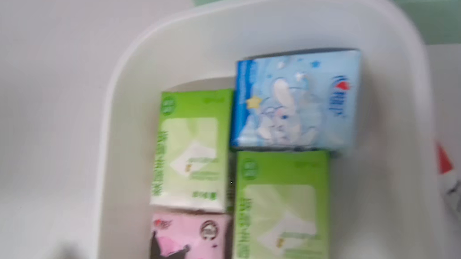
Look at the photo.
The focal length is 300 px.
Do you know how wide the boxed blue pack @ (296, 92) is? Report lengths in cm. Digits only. 7
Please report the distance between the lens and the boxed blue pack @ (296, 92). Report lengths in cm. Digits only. 17
